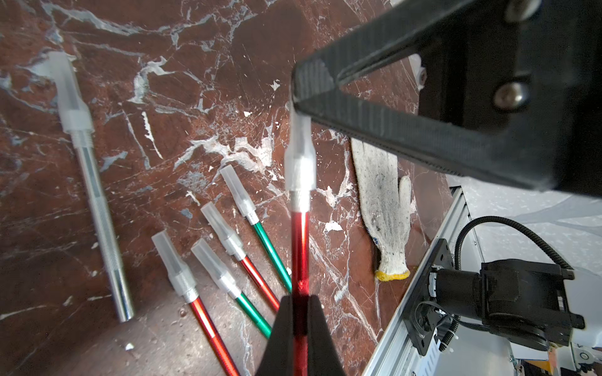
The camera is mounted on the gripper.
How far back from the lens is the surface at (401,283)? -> 12.2 in
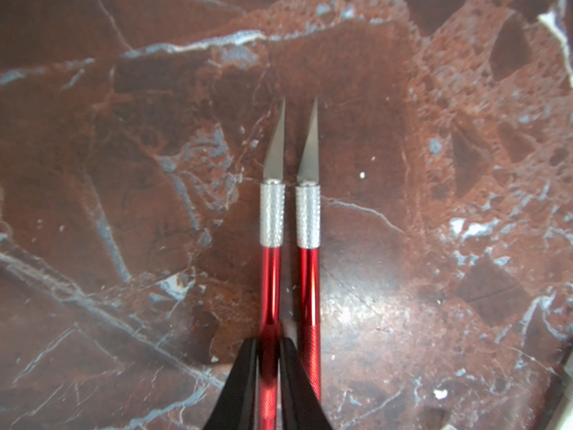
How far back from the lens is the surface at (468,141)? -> 3.6 in
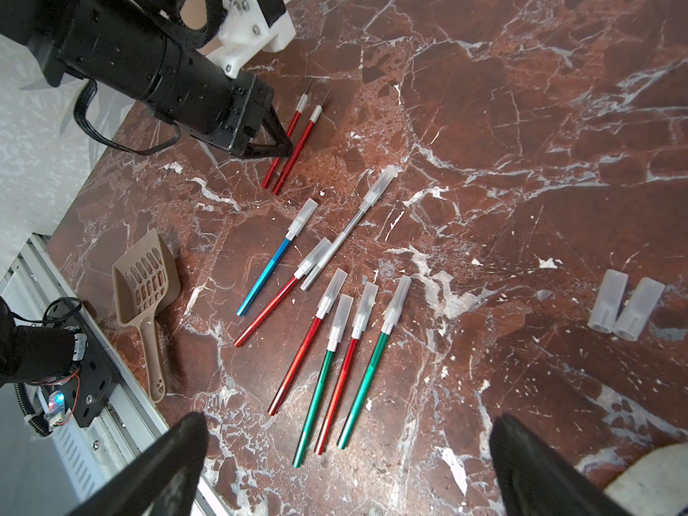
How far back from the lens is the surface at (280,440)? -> 10.3 in
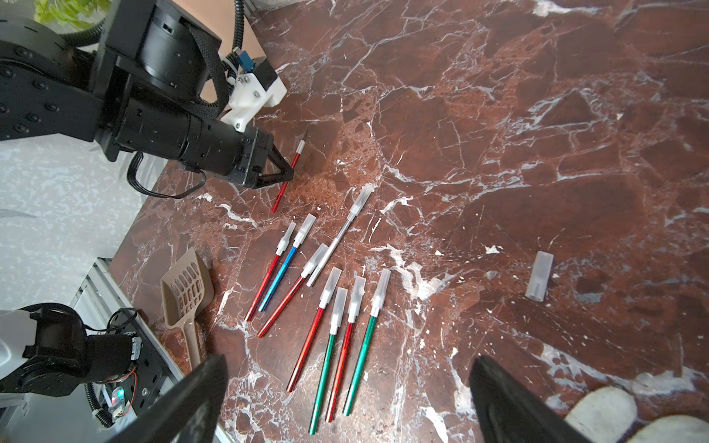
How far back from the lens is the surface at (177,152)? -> 9.7 in
